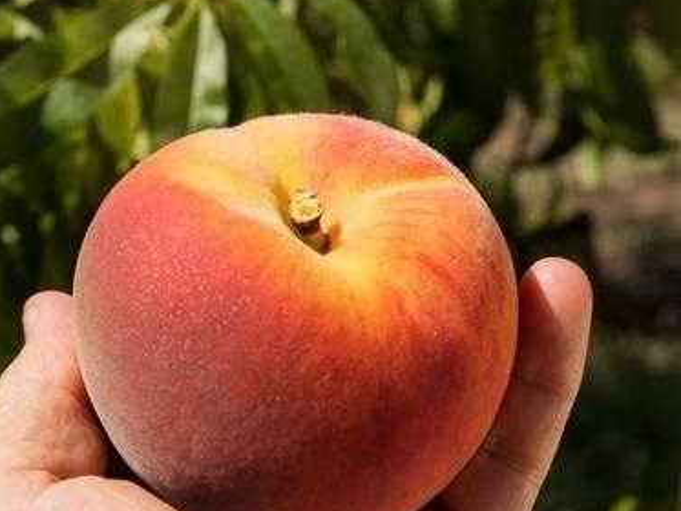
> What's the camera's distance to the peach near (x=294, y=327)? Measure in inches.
It's about 18.7 inches away.
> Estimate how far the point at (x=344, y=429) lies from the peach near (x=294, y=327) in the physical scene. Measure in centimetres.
Roughly 2.3 centimetres.
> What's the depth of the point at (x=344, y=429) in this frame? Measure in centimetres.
Estimated at 47.6 centimetres.
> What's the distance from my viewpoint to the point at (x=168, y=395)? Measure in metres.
0.485 metres.
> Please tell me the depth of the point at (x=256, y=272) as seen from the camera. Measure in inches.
It's about 18.8 inches away.
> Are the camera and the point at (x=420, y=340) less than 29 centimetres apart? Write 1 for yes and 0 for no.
0
